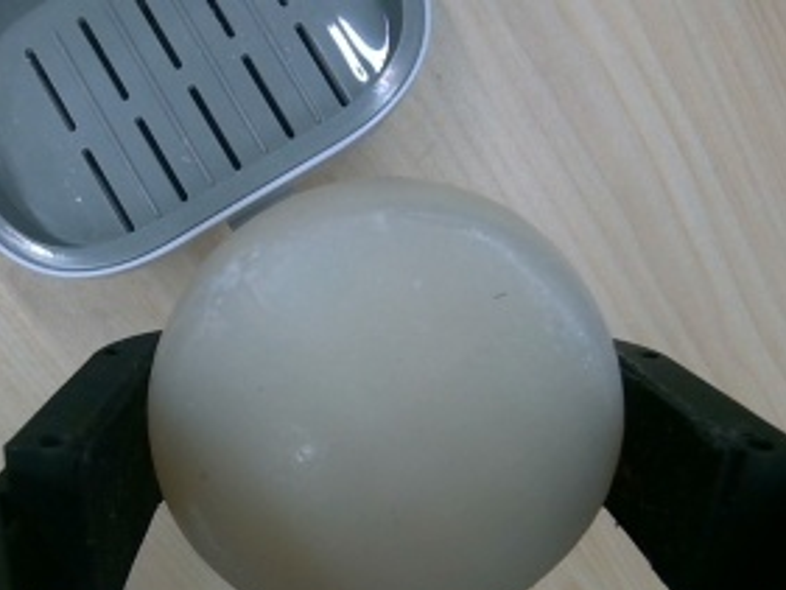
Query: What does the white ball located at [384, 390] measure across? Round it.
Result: 6cm
